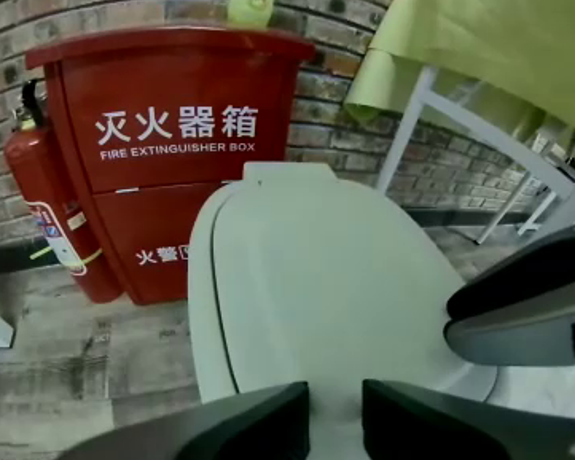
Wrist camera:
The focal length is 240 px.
In terms of distance from the camera, does the spot at pixel (419,67) exceed the spot at pixel (123,193)? Reply YES or NO. YES.
How far is the spot at pixel (121,204) from where the picture was taken (cm)? Just the number. 36
What is the distance between the camera and the red plastic fire extinguisher box at (171,136) (cm)? Just the number. 32
distance the spot at pixel (357,225) and the red plastic fire extinguisher box at (171,136)
[cm] Just the number. 29
In this picture, how far from the camera is the spot at pixel (386,272) (cm)? Just the number. 14
Work out how far the spot at pixel (354,75) is from the camera's viewpoint. [cm] Just the number. 50
